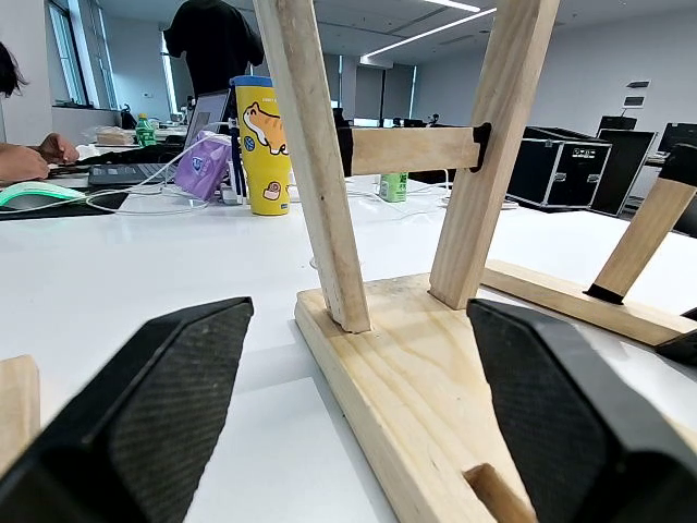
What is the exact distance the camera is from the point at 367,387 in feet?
0.540

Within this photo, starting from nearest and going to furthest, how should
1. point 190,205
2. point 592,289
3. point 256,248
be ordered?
point 592,289
point 256,248
point 190,205

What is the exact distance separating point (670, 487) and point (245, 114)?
59.3 cm

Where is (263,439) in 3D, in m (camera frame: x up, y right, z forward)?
(-0.075, -0.045, 0.160)

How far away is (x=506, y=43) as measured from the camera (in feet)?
0.683

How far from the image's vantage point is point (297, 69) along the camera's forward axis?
14.7cm

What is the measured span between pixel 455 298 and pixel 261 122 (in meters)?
0.435

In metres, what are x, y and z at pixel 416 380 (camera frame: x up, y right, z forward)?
(-0.050, 0.032, 0.172)

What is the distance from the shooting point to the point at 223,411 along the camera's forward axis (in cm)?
8.1

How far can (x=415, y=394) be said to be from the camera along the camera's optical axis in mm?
162

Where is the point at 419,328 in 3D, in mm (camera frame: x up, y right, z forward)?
(-29, 43, 217)

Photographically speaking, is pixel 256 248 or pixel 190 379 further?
pixel 256 248

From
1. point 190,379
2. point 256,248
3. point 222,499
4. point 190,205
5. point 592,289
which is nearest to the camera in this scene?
point 190,379

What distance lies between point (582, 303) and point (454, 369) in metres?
0.183

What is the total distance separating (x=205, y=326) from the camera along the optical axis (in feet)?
0.241

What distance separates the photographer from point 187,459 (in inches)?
2.62

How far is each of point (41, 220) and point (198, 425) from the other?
0.606 m

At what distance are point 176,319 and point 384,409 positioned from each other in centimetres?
11.0

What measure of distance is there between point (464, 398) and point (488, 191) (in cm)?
13.7

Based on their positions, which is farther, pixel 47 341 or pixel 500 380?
pixel 47 341

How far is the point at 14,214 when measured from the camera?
497 millimetres

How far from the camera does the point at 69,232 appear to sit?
43.4 cm

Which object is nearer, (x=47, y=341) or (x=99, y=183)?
(x=47, y=341)
